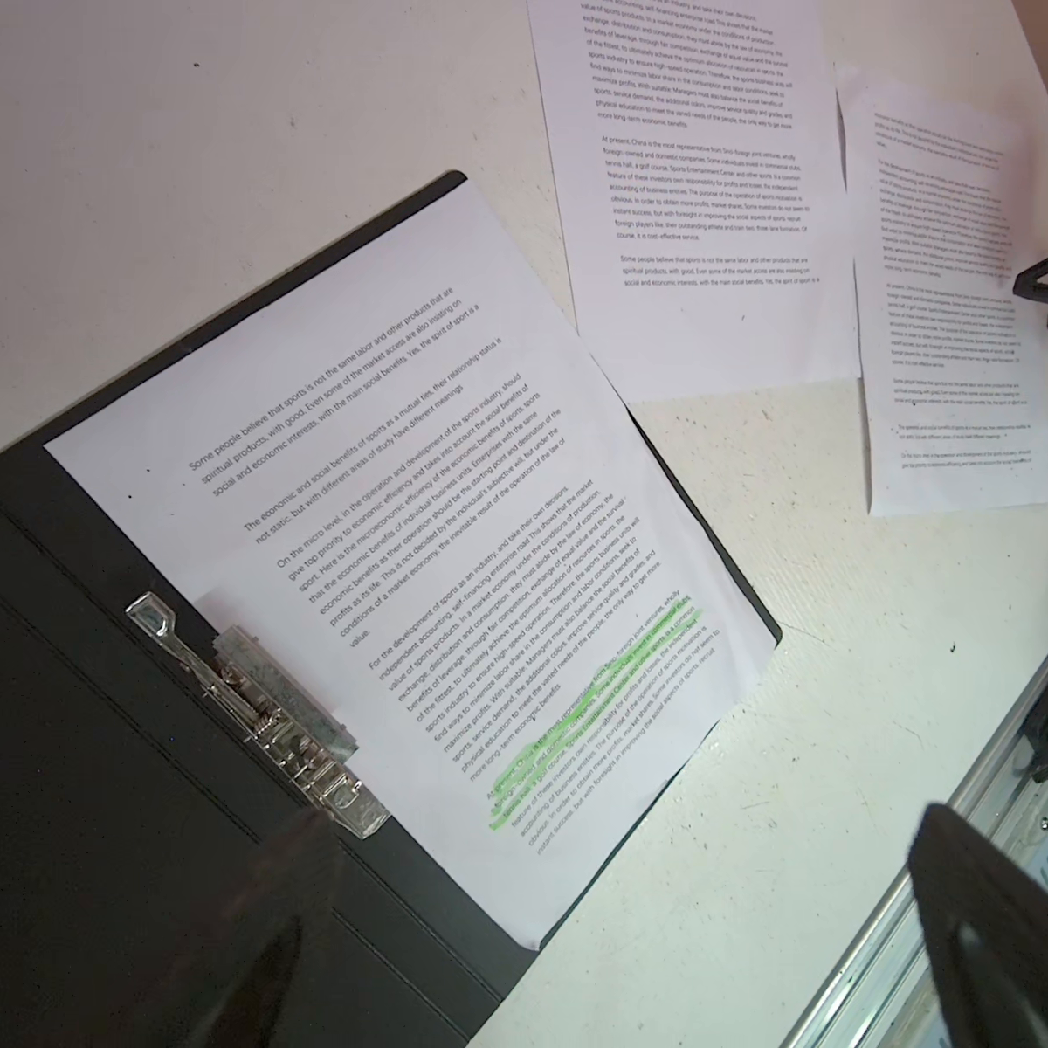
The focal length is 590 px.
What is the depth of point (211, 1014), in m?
0.068
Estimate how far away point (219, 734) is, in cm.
24.4
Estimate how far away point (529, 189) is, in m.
0.313
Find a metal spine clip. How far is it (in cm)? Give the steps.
Location: (292, 729)
Edge pixels: (149, 592), (385, 821)
Span in pixels = √((385 - 149)² + (821 - 592)²) = 329 px
Real span ≈ 13.3 cm
Depth = focal length × real span / span in pixels = 590 × 13.3 / 329 = 23.9 cm
